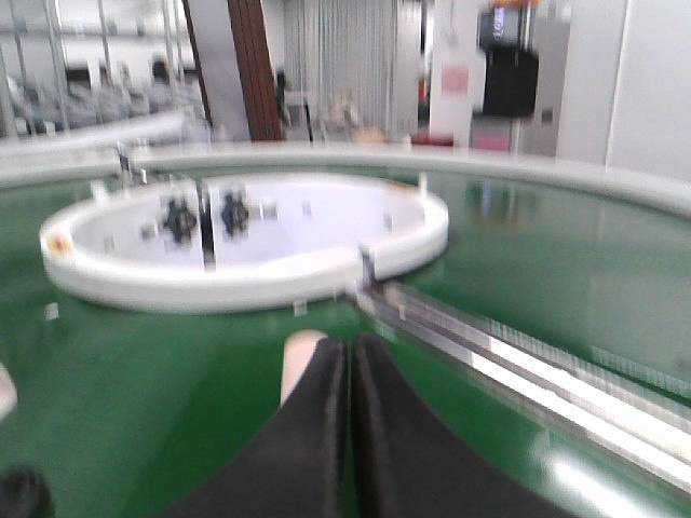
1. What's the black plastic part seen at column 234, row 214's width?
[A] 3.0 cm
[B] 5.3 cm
[B] 5.3 cm
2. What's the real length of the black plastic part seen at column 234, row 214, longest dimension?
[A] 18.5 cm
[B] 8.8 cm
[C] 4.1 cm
[B] 8.8 cm
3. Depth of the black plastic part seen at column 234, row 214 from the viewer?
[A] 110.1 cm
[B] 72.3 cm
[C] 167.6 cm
[A] 110.1 cm
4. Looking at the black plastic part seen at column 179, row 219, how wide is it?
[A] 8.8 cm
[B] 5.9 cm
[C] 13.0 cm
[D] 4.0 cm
[B] 5.9 cm
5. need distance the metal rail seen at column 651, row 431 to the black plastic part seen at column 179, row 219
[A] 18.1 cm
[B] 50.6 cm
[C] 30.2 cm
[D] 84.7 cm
[D] 84.7 cm
